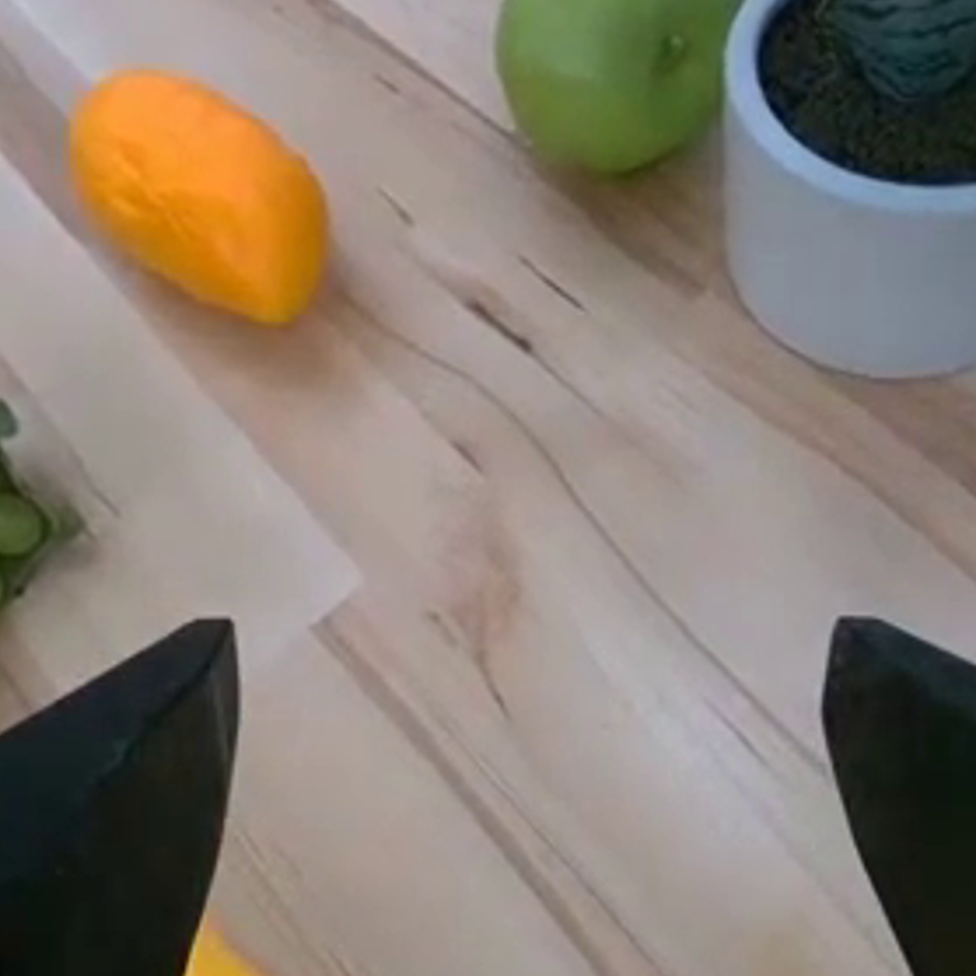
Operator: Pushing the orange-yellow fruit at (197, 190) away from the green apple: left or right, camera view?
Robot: left
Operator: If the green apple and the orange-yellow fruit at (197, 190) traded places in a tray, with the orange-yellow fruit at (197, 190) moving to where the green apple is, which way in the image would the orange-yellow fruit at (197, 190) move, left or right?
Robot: right
